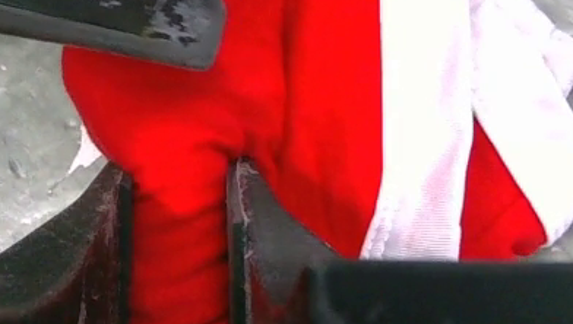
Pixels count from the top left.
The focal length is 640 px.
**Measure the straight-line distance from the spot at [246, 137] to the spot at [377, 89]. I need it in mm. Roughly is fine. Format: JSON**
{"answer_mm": 31}

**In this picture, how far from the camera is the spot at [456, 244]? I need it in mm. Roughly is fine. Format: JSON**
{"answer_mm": 142}

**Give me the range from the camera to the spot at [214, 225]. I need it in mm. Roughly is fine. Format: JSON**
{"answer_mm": 132}

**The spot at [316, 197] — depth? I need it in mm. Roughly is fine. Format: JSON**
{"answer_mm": 139}

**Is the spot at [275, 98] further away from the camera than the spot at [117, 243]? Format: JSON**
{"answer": true}

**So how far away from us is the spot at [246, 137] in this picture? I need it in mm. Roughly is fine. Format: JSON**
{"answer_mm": 136}

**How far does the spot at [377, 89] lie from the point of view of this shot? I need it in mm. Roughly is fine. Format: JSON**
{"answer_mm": 142}

